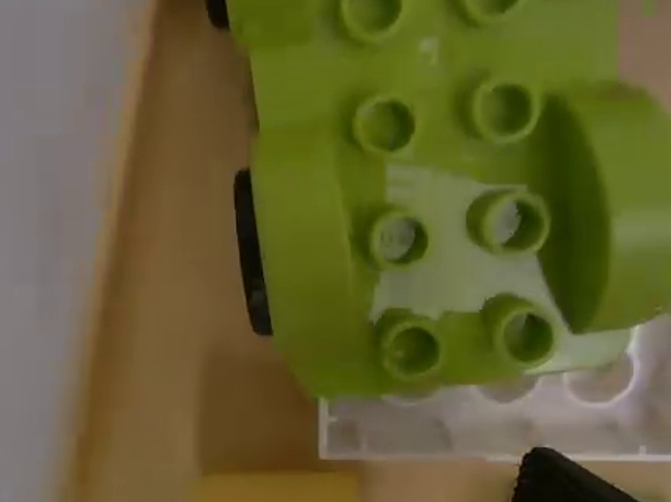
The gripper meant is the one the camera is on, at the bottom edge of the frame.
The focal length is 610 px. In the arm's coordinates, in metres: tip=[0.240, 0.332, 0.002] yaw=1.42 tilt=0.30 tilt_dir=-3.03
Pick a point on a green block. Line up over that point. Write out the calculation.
Green block: at (474, 216)
Where the gripper would land: (265, 401)
Error right in the picture ~ 0.034 m
Error up in the picture ~ 0.041 m
Picture right, in the arm's axes = (cos(yaw), sin(yaw)) = (cos(1.42), sin(1.42)) = (0.150, 0.989)
Picture up, in the arm's axes = (-sin(yaw), cos(yaw)) = (-0.989, 0.150)
Move = error right * picture right + error up * picture up = 0.034 * (0.150, 0.989) + 0.041 * (-0.989, 0.150) = (-0.035, 0.040) m
Target = tip + move = (0.240, 0.332) + (-0.035, 0.040) = (0.205, 0.372) m
Length of the move = sqrt((-0.035)**2 + 0.040**2) = 0.053 m
Lined up before the move (within 0.02 m)? 0.053 >= 0.02, so no
